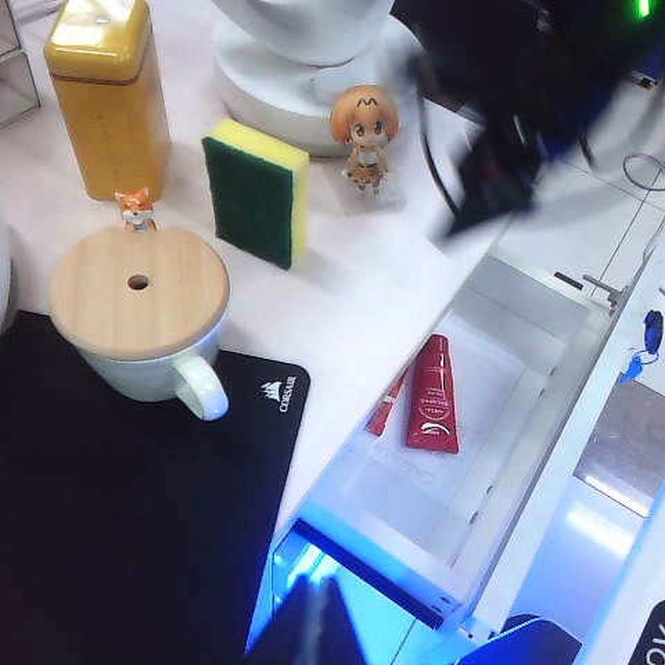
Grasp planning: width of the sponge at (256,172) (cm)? The sponge at (256,172): about 7.5 centimetres.
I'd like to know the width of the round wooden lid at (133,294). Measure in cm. Around 10.3 centimetres across.
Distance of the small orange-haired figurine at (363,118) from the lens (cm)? Close to 50.8 centimetres.
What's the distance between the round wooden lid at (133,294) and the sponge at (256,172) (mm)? ~129 millimetres
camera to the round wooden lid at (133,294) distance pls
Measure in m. It's about 0.384 metres away.
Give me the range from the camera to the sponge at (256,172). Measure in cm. 45.0 centimetres or so.
